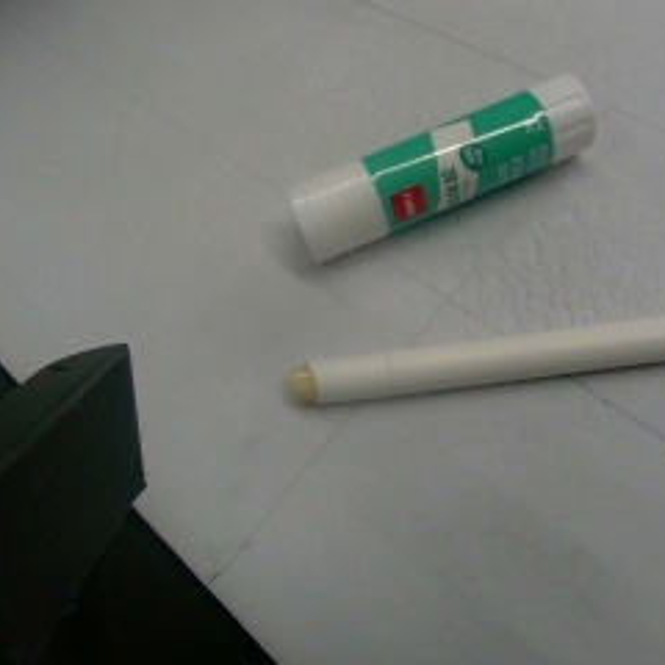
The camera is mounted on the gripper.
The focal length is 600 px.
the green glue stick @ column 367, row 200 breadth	2.4cm
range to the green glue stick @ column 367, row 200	18.4cm
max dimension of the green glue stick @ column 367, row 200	9.7cm
